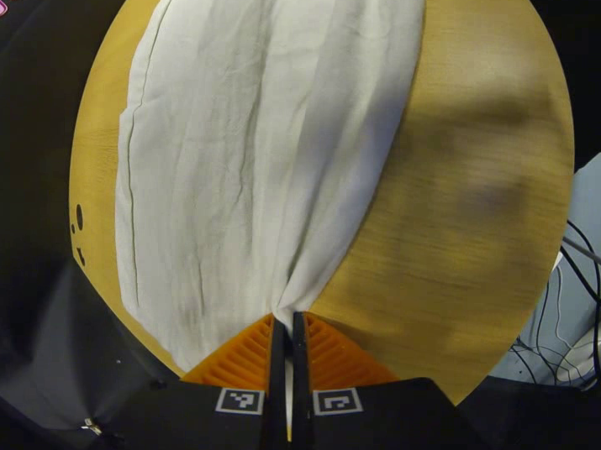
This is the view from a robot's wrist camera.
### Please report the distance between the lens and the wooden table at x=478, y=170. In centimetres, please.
9.4 centimetres

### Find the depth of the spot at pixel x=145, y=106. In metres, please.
0.208 metres

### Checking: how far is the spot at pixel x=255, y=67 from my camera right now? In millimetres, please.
144 millimetres

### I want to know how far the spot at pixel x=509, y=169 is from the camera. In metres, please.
0.087 metres

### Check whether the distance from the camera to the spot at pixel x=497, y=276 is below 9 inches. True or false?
True

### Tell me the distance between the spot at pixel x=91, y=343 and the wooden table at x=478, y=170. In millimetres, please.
761 millimetres

